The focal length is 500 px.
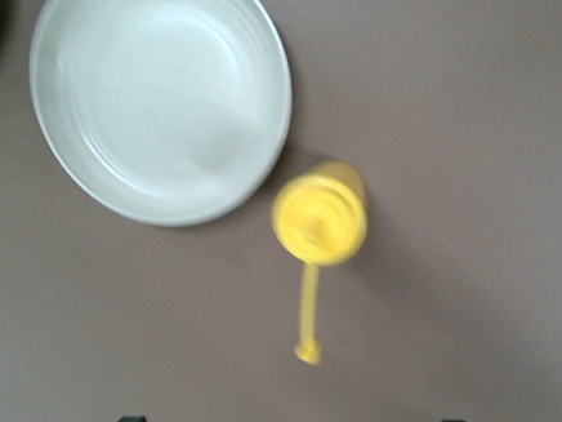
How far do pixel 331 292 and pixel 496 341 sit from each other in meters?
0.145

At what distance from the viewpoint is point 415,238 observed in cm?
39.4

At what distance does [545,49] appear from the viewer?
356mm

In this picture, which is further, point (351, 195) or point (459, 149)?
point (459, 149)

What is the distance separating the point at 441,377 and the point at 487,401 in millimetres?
47

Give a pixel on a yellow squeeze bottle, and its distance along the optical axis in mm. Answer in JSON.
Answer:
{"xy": [320, 212], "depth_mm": 250}

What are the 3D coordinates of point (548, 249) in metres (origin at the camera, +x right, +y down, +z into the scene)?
(0.213, 0.030, 0.377)

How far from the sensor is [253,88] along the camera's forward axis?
0.390 metres

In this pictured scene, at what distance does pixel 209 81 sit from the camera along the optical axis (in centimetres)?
39.9

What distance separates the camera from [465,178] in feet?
1.246

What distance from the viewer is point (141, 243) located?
44.1 cm

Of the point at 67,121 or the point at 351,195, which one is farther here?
the point at 67,121

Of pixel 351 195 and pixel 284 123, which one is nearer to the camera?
pixel 351 195

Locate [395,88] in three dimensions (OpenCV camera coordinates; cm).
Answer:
(8.7, -9.3, 38.0)

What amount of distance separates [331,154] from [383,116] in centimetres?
4.9

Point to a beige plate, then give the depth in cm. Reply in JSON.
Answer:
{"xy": [161, 80], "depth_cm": 40.6}

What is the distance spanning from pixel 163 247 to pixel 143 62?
14.9 centimetres

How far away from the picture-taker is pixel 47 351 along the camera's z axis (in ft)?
1.565

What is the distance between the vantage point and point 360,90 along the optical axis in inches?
15.16
